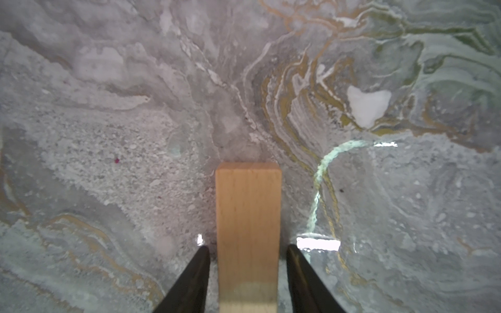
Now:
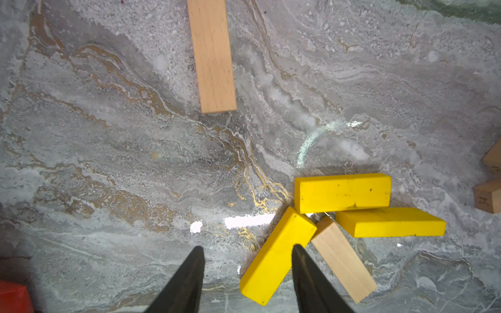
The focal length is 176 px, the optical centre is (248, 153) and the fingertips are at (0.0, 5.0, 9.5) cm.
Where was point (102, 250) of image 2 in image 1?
out of view
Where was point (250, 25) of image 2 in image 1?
[313, 206]
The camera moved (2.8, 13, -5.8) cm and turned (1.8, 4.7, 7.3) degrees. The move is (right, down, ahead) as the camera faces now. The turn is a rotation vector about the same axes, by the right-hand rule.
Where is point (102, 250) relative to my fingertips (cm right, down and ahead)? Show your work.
Same point in image 1: out of view, so can't triangulate
Depth: about 16.6 cm
Right of the camera: about -13.8 cm
Down from the camera: about 8.6 cm
Offset = (right, down, depth) - fingertips = (-13.8, 8.6, 16.6) - (0.0, 5.0, 9.5) = (-13.8, 3.6, 7.1) cm
Between the fingers? no
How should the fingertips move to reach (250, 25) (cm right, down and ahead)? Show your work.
Same point in image 1: (313, 206)
Lens distortion: small
With the camera's turn undone = (313, 206) rotated by (-1.8, -4.7, -7.3) degrees = (304, 203)
Parallax in y = 203 - 25 = 178 px
Pixels from centre = 203 - 153 = 50 px
Depth = (focal length * move down - pixels from centre * move ahead) / parallax = (176 * 13 - 50 * (-5.8)) / 178 = (2288 - (-290)) / 178 = 2578 / 178 = 14.5 cm
Right of the camera: about 0.2 cm
Down from the camera: about -10.0 cm
Offset = (right, down, depth) - fingertips = (0.2, -10.0, 14.5) - (0.0, 5.0, 9.5) = (0.2, -15.0, 5.0) cm
Between the fingers? no
